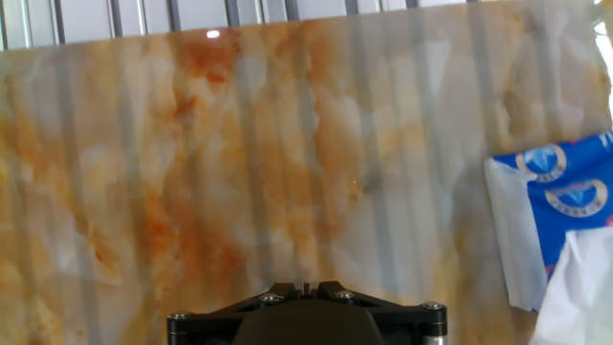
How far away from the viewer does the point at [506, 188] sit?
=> Roughly 264 mm.
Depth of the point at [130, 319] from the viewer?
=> Roughly 291 mm.
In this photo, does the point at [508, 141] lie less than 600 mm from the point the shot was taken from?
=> Yes.
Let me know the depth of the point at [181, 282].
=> Roughly 291 mm.
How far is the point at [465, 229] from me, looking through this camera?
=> Roughly 288 mm.
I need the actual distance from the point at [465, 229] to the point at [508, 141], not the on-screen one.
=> Roughly 65 mm.
